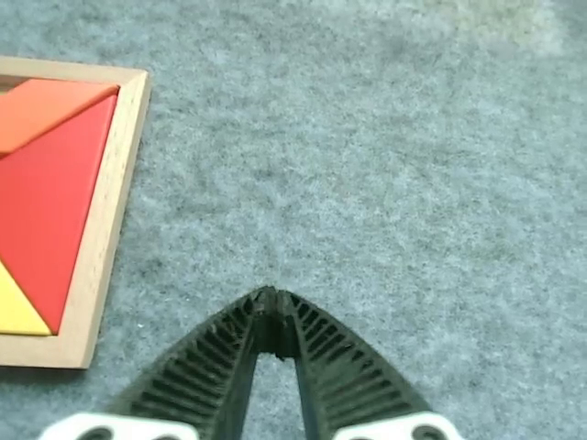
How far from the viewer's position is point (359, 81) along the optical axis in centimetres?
20.1

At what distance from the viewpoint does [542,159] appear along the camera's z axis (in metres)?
0.198

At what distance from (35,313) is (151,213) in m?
0.053

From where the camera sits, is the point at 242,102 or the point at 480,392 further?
the point at 242,102

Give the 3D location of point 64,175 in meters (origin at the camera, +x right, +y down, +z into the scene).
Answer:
(-0.091, -0.017, 0.157)

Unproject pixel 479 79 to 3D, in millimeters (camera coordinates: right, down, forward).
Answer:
(88, -71, 210)

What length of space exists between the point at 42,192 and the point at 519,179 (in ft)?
0.658

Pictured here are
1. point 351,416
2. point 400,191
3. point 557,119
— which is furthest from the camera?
point 557,119

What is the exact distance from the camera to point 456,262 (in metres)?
0.175

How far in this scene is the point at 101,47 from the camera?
7.51 inches

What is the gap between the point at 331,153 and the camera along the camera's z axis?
0.185 metres

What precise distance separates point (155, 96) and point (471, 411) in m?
0.183

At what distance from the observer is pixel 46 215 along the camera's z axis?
5.94 inches

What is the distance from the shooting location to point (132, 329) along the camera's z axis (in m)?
0.151

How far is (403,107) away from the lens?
0.651ft

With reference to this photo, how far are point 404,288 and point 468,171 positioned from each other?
0.212 ft

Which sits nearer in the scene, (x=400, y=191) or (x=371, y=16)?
(x=400, y=191)

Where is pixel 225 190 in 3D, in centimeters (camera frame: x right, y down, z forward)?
(-3.3, -1.3, 17.3)

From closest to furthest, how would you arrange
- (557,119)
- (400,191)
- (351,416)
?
(351,416) < (400,191) < (557,119)

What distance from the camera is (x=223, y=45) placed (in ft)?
0.653

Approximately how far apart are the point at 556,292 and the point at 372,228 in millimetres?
82

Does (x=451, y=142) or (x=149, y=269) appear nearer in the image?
(x=149, y=269)

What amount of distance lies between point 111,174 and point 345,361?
0.119 m
